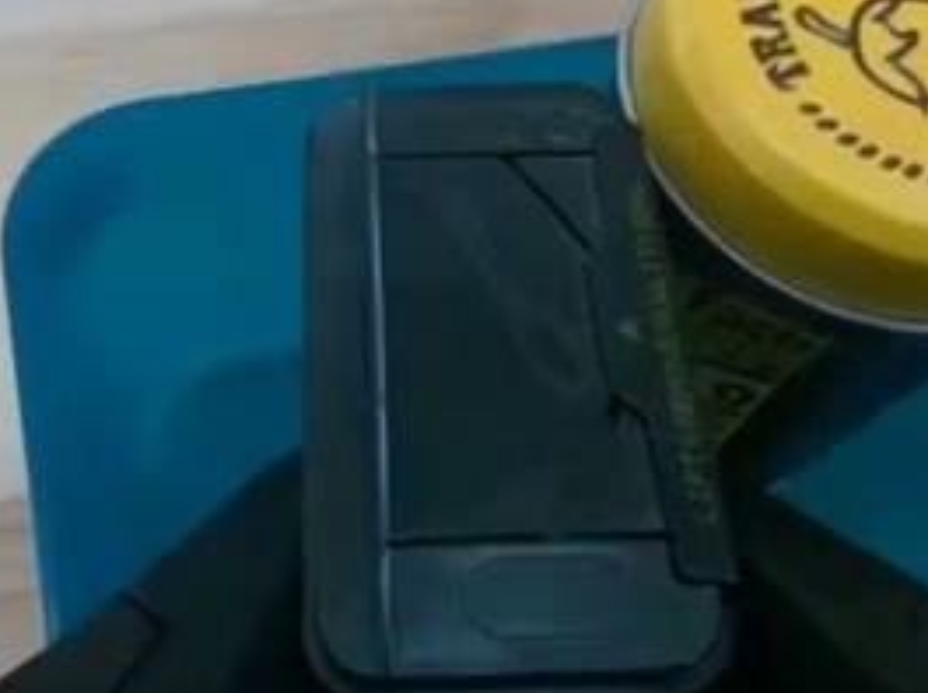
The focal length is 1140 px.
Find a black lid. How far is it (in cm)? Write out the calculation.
Position in the image: (520, 558)
Endpoints: (309, 395), (688, 395)
Apparent size = 688 − 309 = 379 px
True size ≈ 2.8 cm
Distance = focal length × true size ÷ apparent size = 1140 × 2.8 ÷ 379 = 8.4 cm
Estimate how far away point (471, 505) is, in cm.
7.9
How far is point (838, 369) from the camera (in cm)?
10.9
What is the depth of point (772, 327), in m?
0.106
